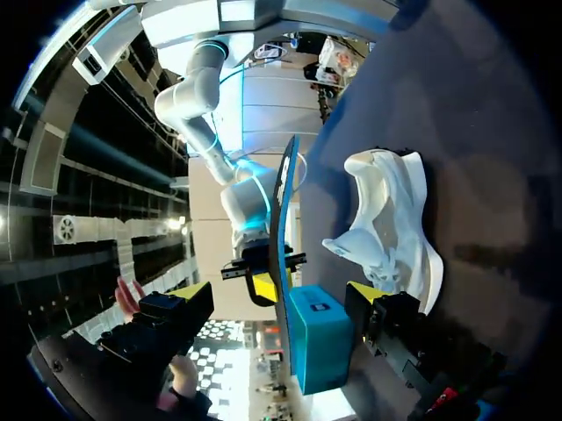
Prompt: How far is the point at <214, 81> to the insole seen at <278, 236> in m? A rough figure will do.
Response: ~0.49m

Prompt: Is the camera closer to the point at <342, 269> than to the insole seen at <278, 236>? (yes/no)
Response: No

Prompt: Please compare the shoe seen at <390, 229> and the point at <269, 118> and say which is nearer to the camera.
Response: The shoe seen at <390, 229>

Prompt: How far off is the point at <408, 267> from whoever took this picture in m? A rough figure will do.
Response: ~0.19m

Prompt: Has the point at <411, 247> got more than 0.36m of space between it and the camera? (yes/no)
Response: No

